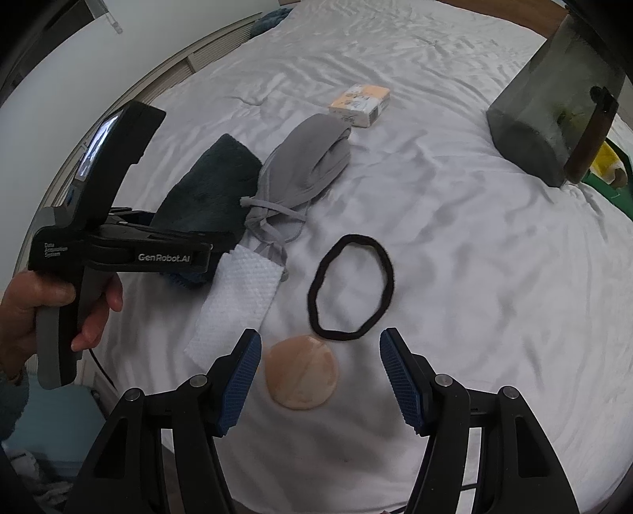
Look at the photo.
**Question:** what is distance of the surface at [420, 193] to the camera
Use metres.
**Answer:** 0.212 metres.

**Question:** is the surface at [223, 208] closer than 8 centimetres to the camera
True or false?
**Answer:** False.

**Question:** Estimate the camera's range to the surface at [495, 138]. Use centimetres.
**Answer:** 23.6 centimetres.

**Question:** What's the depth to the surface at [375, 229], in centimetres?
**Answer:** 20.5 centimetres.

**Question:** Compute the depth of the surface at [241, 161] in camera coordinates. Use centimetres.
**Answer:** 19.3 centimetres.

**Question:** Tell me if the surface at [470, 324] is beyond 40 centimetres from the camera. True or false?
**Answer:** False.

